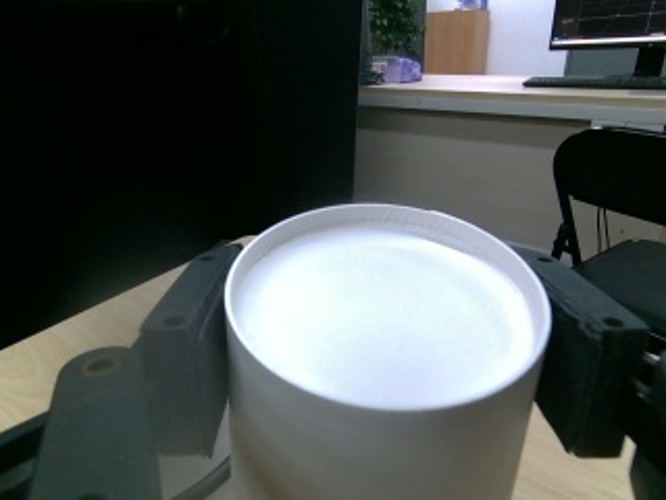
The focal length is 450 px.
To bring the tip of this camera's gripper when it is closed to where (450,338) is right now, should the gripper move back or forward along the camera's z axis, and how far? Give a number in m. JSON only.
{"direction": "back", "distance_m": 0.034}

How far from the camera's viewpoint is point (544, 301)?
0.079m

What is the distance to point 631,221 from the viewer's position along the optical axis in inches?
50.32

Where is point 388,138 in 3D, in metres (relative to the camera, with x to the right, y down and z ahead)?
(0.206, -0.416, 1.690)

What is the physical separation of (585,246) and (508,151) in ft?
1.230

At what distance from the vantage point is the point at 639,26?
1.396 meters

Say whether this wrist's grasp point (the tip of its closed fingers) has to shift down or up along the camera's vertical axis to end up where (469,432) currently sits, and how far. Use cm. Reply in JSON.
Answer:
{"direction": "down", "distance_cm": 1.8}

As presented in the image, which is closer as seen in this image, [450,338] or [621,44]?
[450,338]

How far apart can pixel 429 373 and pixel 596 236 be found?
146.9 centimetres

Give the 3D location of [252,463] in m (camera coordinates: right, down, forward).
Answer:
(-0.014, 0.037, 0.079)

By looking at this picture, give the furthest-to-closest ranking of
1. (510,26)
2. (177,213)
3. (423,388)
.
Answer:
(510,26) → (177,213) → (423,388)

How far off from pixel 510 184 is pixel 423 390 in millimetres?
1533

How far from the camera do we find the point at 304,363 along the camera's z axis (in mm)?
74

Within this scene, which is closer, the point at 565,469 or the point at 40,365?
the point at 565,469

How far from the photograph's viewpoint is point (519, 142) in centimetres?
141.2

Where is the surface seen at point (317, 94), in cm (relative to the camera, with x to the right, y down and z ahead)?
(-4.7, -46.9, 136.6)

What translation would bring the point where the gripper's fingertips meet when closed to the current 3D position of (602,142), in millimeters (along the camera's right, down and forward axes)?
(459, -194, 669)

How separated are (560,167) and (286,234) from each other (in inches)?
36.56

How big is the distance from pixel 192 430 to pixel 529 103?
1480 millimetres

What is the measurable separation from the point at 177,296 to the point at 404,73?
72.18 inches

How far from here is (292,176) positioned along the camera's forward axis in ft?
4.836

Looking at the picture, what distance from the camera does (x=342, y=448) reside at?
0.215ft

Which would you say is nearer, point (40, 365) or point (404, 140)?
point (40, 365)

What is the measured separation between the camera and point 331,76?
4.384ft

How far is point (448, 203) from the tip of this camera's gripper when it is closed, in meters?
1.582

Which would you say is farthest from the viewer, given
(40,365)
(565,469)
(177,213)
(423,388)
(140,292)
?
(177,213)

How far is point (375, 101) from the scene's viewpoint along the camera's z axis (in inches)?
65.16
